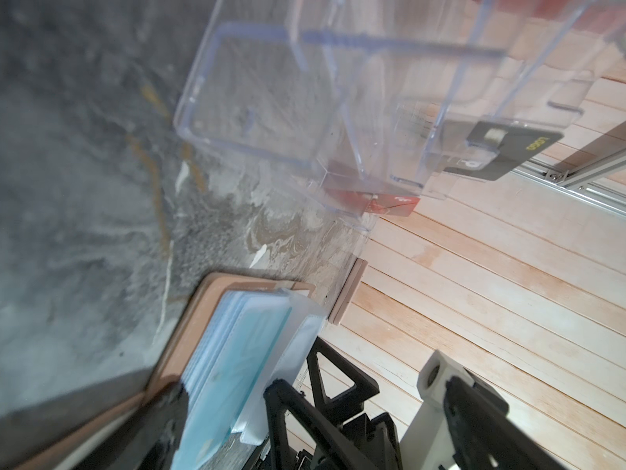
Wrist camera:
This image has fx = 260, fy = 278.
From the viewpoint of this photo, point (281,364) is 178 mm away.
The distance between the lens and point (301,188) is 133 mm.
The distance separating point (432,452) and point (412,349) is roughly 641 mm.
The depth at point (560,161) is 640 mm.
